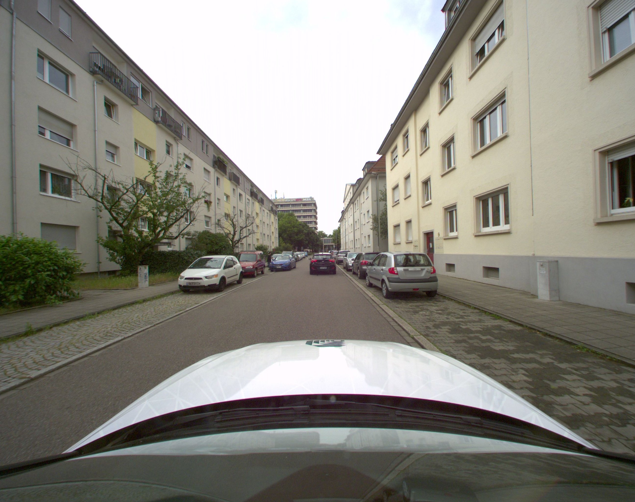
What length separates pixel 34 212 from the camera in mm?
11013

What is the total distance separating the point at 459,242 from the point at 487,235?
5.78ft

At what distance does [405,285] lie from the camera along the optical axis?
7115 mm

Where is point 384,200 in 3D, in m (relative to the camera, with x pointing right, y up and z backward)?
(6.78, 5.23, -25.56)

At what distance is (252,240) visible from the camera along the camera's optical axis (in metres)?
45.8

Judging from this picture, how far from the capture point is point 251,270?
49.7 ft

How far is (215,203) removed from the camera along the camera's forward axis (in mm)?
30318

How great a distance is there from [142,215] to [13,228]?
4.89 m

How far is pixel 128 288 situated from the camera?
1009cm

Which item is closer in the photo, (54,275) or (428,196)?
(54,275)

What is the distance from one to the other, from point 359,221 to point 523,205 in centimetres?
2993

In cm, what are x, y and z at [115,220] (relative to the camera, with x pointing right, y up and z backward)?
(-1124, 158, -1295)

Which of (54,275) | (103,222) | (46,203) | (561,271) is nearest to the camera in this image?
(561,271)

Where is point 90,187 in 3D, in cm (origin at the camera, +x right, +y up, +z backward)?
(-1107, 292, -1137)

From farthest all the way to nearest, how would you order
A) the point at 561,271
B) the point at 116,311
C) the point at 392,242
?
the point at 392,242 > the point at 116,311 > the point at 561,271

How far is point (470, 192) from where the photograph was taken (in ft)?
31.5

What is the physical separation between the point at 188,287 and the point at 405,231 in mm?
13942

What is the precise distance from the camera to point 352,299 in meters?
7.42

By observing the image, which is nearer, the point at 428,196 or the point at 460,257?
the point at 460,257

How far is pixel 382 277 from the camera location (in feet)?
25.1

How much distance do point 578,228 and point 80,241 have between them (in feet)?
67.6

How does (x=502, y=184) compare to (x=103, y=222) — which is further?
(x=103, y=222)

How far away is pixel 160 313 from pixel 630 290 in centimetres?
1070
